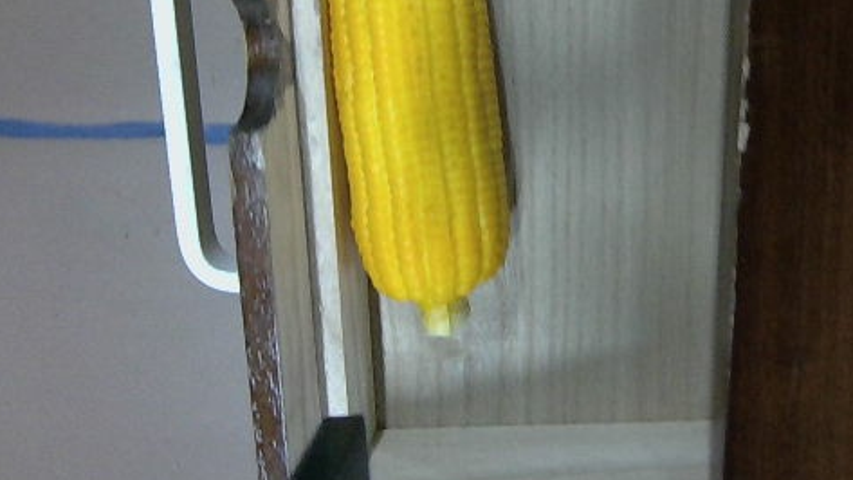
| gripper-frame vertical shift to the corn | 62 mm up |
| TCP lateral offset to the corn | 49 mm to the left |
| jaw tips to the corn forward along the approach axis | 72 mm |
